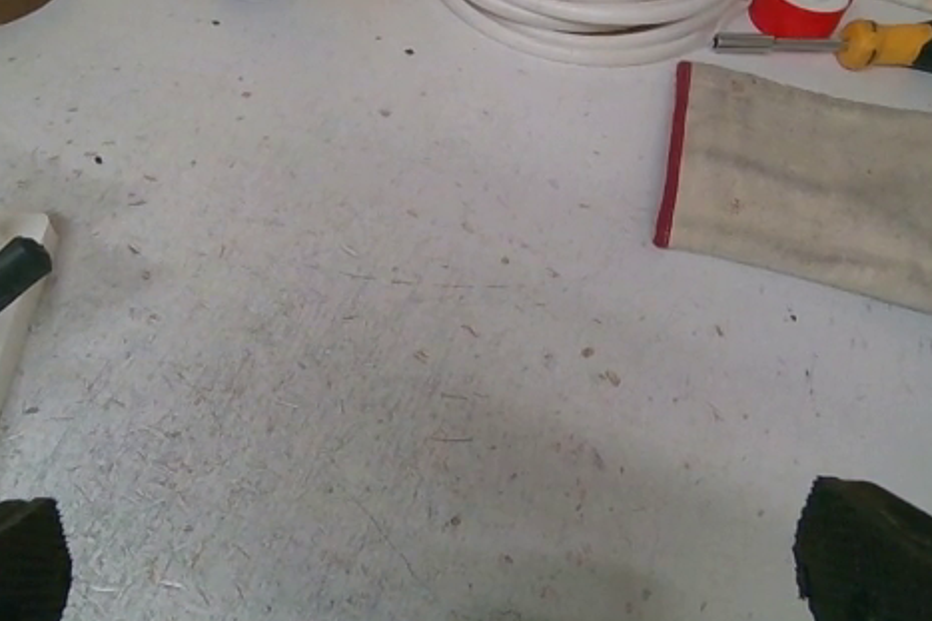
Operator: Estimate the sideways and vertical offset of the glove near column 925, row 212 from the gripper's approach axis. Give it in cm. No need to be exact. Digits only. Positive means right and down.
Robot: [23, 6]
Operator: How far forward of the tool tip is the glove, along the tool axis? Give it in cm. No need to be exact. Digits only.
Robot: 25
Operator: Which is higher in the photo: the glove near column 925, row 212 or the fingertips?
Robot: the glove near column 925, row 212
